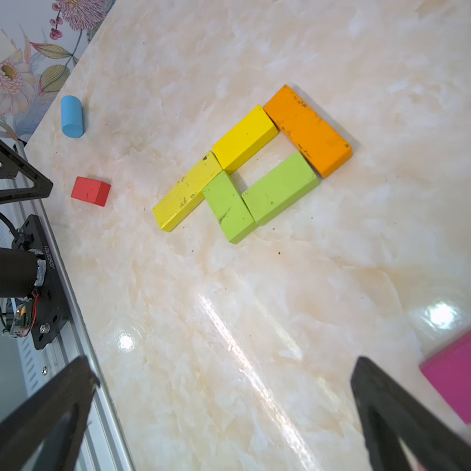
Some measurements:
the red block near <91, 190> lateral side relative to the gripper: left
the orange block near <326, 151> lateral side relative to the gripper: right
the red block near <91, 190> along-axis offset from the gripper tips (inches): 10.8
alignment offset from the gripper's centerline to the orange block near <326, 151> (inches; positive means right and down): (3.1, -1.8)
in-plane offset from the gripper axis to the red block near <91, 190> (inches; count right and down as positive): (-7.2, 1.1)
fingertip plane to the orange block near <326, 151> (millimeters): 152
